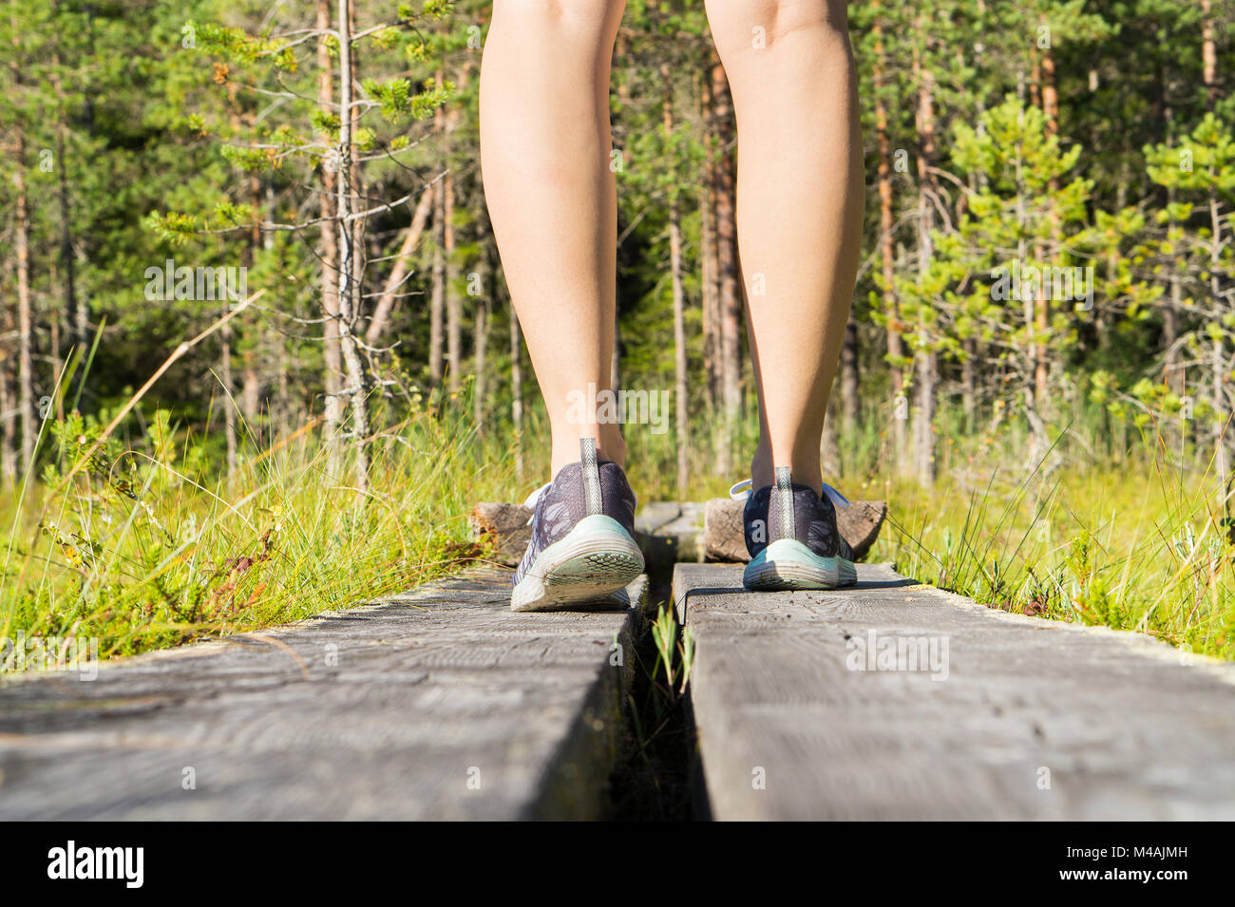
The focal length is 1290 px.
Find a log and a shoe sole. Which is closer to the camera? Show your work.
Log: at (735, 542), depth ≈ 129.2 cm
Shoe sole: at (581, 569), depth ≈ 80.2 cm
Comparison: 80.2 < 129.2
Closer: shoe sole
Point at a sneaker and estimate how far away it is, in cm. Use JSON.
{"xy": [579, 538], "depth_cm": 79.8}
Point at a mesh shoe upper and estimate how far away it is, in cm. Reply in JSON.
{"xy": [576, 507], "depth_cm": 82.5}
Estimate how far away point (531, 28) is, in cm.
85.8
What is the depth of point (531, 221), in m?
0.844
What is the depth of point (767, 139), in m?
0.895
